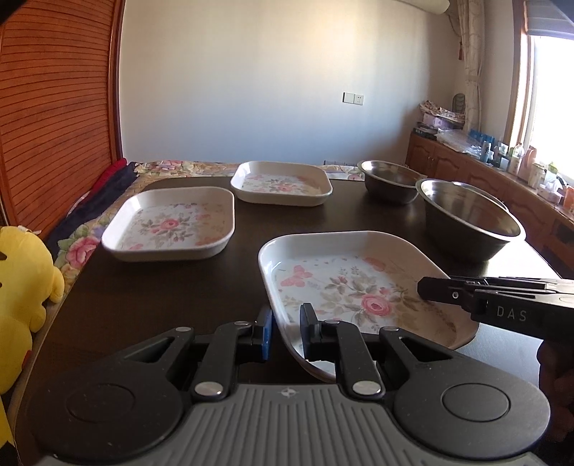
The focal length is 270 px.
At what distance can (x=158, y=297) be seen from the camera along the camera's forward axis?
0.687ft

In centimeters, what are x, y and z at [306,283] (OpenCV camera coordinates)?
(1.3, 2.7, 20.6)

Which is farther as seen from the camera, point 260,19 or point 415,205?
point 260,19

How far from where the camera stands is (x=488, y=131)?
5.084 feet

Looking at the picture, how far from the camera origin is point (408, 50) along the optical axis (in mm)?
1669

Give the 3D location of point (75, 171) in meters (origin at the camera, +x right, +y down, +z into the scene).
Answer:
(-0.798, -0.289, 0.726)

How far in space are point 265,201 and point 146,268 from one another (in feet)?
0.62

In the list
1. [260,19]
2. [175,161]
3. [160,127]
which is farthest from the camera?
[160,127]

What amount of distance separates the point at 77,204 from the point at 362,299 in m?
1.03

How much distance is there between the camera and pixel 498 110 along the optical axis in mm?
1383

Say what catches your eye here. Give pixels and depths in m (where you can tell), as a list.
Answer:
- smaller steel bowl (389, 179)
- dark brown wooden table (161, 287): 0.220 m
- yellow plush toy (22, 287)

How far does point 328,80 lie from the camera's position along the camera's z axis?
71.47 inches

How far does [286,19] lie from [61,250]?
2.11 m

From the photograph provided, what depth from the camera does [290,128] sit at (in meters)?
2.01

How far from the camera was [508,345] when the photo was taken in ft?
0.59

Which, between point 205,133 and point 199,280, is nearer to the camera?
point 199,280

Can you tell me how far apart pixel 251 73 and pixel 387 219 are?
1935 millimetres

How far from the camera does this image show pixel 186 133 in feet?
6.27
